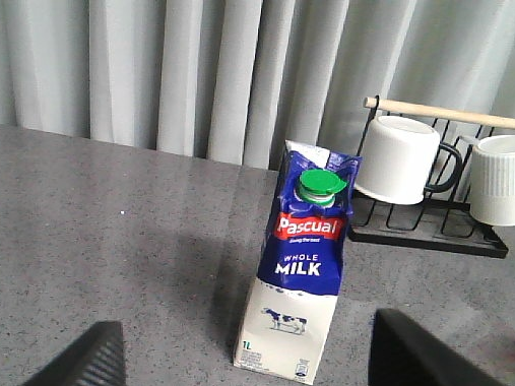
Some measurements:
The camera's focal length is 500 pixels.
true width of the cup at x=401, y=146 = 12.9 centimetres
the cup at x=401, y=146 camera distance = 59.3 centimetres
